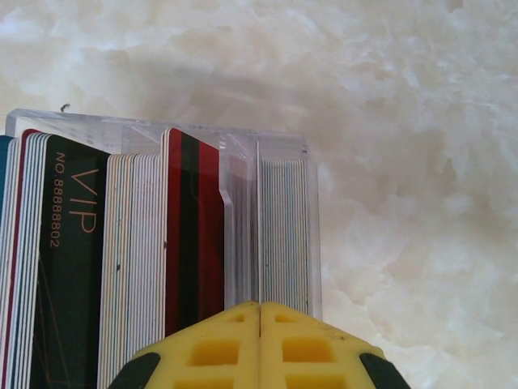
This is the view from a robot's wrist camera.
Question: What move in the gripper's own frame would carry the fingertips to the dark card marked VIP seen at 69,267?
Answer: 52mm to the left, then 19mm up, then 0mm back

